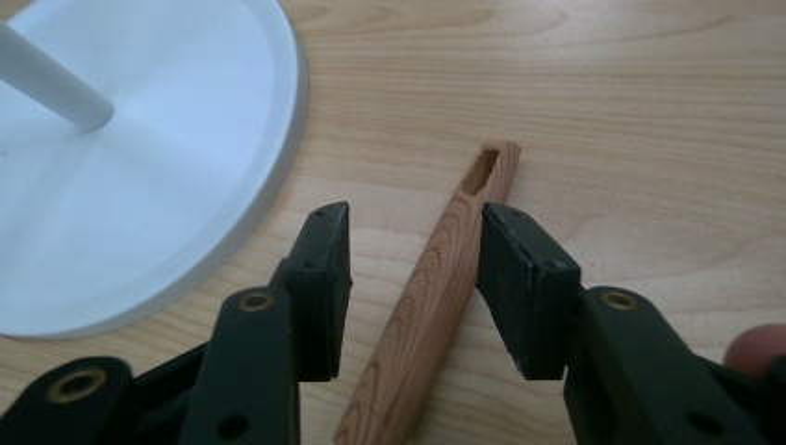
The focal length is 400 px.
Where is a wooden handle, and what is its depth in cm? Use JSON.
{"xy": [392, 392], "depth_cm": 11.8}
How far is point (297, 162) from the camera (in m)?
0.180
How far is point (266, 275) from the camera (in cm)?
16.4
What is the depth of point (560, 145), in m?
0.162
